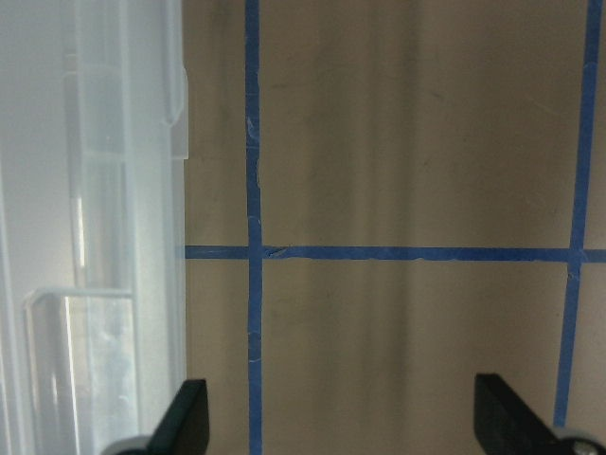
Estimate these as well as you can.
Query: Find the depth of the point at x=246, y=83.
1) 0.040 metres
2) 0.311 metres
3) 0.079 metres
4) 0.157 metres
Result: 2
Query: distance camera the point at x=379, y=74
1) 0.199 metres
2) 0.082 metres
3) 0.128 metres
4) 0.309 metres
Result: 4
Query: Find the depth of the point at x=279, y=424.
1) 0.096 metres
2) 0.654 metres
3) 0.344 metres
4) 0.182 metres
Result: 3
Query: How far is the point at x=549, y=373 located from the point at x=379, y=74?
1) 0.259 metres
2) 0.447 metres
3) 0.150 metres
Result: 1
